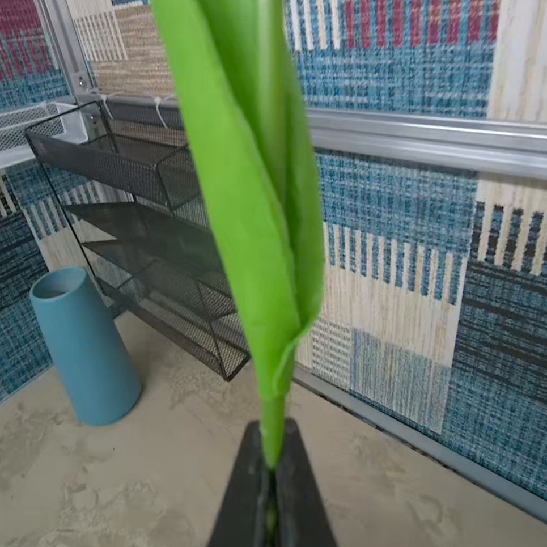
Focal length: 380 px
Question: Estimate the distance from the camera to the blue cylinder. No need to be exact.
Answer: It's about 52 cm away.

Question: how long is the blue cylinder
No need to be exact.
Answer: It measures roughly 22 cm.

